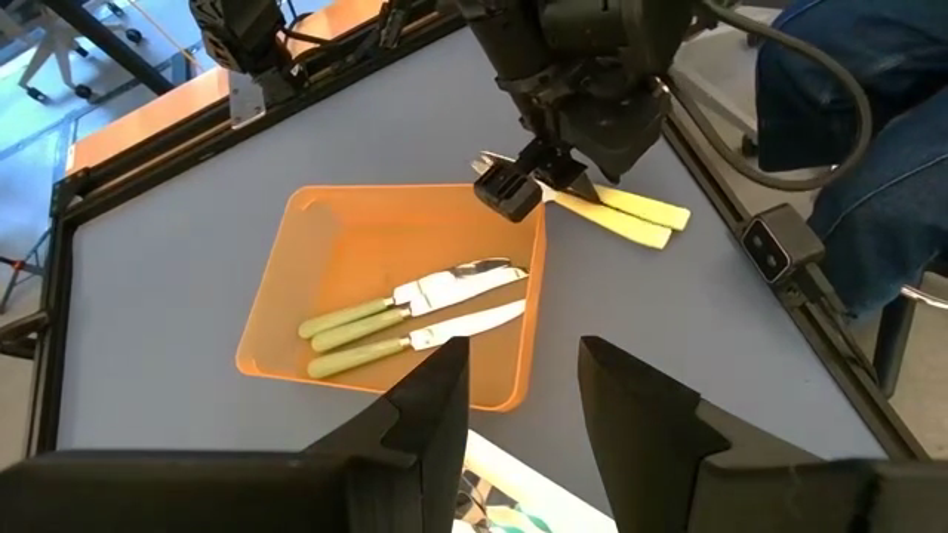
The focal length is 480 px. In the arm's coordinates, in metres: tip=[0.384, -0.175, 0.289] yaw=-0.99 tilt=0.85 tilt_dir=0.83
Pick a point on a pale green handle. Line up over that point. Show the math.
Pale green handle: at (334, 363)
Where the gripper would land: (599, 463)
Offset right in the picture ≈ -0.232 m
Offset up in the picture ≈ 0.093 m
Picture right, in the arm's axes = (cos(yaw), sin(yaw)) = (cos(-0.99), sin(-0.99)) = (0.549, -0.836)
Picture up, in the arm's axes = (-sin(yaw), cos(yaw)) = (0.836, 0.549)
Move = offset right × picture right + offset up × picture up = -0.232 × (0.549, -0.836) + 0.093 × (0.836, 0.549) = (-0.050, 0.245) m
Goal = tip + move = (0.384, -0.175) + (-0.050, 0.245) = (0.334, 0.070) m
Length of the move = √((-0.050)² + 0.245²) = 0.250 m
Lined up before the move (within 0.02 m)? 0.250 ≥ 0.02, so no
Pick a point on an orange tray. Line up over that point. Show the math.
Orange tray: at (371, 236)
Where the gripper would land: (599, 463)
Offset right in the picture ≈ -0.209 m
Offset up in the picture ≈ 0.230 m
Picture right, in the arm's axes = (cos(yaw), sin(yaw)) = (cos(-0.99), sin(-0.99)) = (0.549, -0.836)
Picture up, in the arm's axes = (-sin(yaw), cos(yaw)) = (0.836, 0.549)
Move = offset right × picture right + offset up × picture up = -0.209 × (0.549, -0.836) + 0.230 × (0.836, 0.549) = (0.078, 0.301) m
Goal = tip + move = (0.384, -0.175) + (0.078, 0.301) = (0.462, 0.126) m
Length of the move = √(0.078² + 0.301²) = 0.311 m
Lined up before the move (within 0.02 m)? 0.311 ≥ 0.02, so no
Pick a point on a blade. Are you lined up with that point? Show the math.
Blade: at (476, 323)
Where the gripper would land: (599, 463)
Offset right in the picture ≈ -0.094 m
Offset up in the picture ≈ 0.121 m
Picture right, in the arm's axes = (cos(yaw), sin(yaw)) = (cos(-0.99), sin(-0.99)) = (0.549, -0.836)
Picture up, in the arm's axes = (-sin(yaw), cos(yaw)) = (0.836, 0.549)
Move = offset right × picture right + offset up × picture up = -0.094 × (0.549, -0.836) + 0.121 × (0.836, 0.549) = (0.050, 0.145) m
Goal = tip + move = (0.384, -0.175) + (0.050, 0.145) = (0.434, -0.030) m
Length of the move = √(0.050² + 0.145²) = 0.153 m
Lined up (within 0.02 m)? 0.153 ≥ 0.02, so no
